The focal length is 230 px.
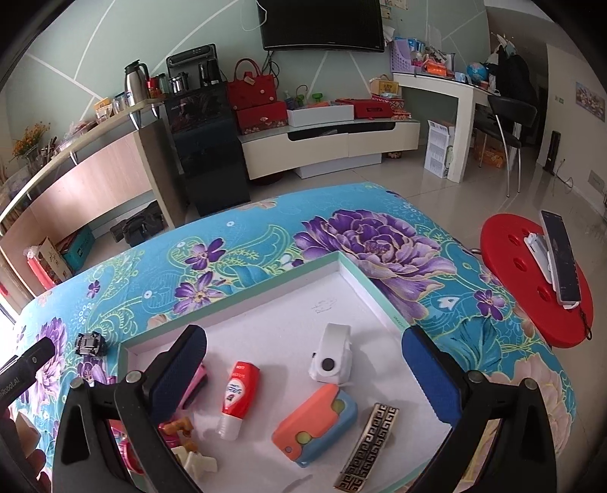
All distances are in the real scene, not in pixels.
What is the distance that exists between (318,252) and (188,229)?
0.794 feet

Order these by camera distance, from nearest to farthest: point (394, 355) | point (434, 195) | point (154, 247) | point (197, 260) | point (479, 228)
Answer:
point (394, 355), point (197, 260), point (154, 247), point (479, 228), point (434, 195)

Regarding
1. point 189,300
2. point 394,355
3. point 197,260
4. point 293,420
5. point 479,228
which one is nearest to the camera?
point 293,420

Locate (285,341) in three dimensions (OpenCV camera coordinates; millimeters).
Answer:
(-16, 80, 222)

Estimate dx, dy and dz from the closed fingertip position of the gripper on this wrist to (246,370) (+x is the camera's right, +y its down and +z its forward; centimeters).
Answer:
(-5.0, 5.8, 5.2)

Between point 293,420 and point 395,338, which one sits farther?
point 395,338

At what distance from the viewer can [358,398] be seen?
17.0 centimetres

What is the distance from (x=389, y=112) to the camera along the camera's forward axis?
4.408 ft

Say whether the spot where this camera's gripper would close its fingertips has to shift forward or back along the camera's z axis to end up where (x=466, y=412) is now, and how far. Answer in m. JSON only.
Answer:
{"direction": "back", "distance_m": 0.085}

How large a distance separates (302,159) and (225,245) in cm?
110.8

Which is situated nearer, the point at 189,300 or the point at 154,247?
the point at 189,300

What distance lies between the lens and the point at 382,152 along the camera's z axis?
4.711 ft

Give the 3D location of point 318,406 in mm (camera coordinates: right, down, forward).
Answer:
(12, 111, 152)

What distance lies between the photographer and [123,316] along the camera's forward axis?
259 millimetres

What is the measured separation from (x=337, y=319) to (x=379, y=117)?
5.302 feet

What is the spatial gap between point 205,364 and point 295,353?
0.313 ft

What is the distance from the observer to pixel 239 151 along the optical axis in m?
1.091

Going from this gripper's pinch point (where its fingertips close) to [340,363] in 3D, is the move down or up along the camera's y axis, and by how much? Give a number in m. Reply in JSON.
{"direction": "down", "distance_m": 0.037}

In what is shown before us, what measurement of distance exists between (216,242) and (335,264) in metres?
0.190

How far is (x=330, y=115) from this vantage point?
1.198 metres

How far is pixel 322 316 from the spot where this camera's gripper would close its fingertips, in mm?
113

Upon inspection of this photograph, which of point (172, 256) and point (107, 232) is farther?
point (107, 232)

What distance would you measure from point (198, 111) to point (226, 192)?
484 millimetres

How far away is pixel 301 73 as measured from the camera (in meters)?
1.196

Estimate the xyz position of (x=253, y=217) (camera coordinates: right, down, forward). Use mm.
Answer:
(-81, -71, 371)

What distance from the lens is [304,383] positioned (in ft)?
0.614

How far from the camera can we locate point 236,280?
0.290 meters
